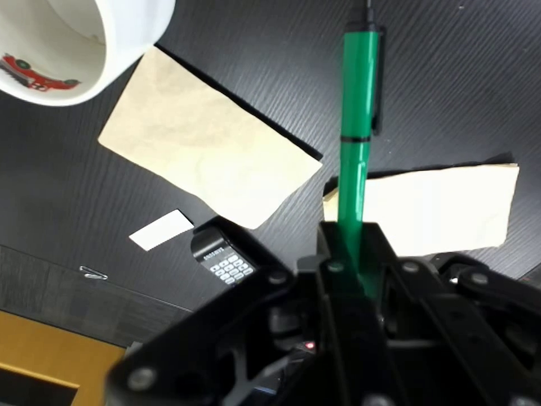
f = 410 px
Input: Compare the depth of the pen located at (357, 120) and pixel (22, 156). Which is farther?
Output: pixel (22, 156)
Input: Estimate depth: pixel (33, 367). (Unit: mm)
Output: 1959
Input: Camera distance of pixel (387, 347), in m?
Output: 0.087
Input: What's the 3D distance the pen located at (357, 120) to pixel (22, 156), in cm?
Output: 34.8
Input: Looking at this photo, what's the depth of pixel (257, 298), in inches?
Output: 4.4
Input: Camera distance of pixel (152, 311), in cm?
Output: 190.4
